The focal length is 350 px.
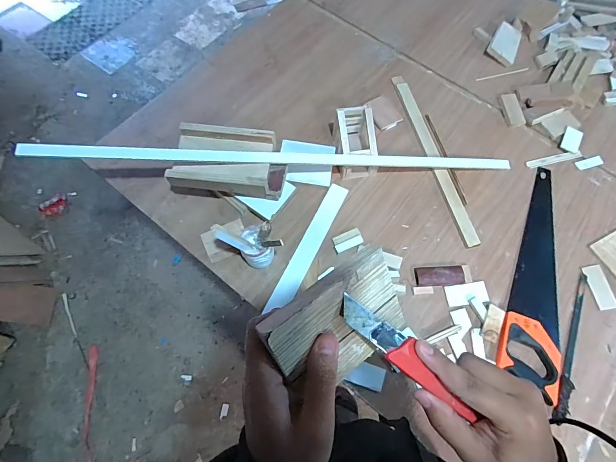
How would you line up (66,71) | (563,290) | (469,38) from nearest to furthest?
(563,290)
(469,38)
(66,71)

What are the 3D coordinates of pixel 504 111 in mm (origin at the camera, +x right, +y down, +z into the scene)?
(518, -313, 909)

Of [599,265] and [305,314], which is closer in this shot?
[305,314]

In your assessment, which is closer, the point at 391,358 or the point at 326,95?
the point at 391,358

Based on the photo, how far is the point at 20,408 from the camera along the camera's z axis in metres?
1.335

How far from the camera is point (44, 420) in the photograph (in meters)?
1.308

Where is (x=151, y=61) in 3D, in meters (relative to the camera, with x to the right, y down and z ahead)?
(-0.857, -0.933, 1.992)

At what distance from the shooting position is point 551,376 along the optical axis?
641mm

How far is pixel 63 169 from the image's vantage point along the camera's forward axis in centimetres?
167.7

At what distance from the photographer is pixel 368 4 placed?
3.563 ft

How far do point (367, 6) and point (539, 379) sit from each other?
1093mm

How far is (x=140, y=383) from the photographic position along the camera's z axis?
1371 mm

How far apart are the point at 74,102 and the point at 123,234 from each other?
81.2 cm

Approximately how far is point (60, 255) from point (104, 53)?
1.178 m

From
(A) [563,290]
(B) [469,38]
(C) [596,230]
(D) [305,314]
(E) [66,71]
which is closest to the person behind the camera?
(D) [305,314]

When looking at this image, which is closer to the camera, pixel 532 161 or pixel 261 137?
pixel 261 137

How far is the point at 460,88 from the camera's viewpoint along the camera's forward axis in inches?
37.58

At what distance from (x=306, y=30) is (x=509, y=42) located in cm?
58.6

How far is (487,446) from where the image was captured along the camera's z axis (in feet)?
0.830

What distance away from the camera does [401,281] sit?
2.381 ft

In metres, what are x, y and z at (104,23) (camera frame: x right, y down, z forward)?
(-1.167, -1.195, 2.101)

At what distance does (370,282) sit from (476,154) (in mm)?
733

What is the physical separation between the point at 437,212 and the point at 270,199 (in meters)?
0.381
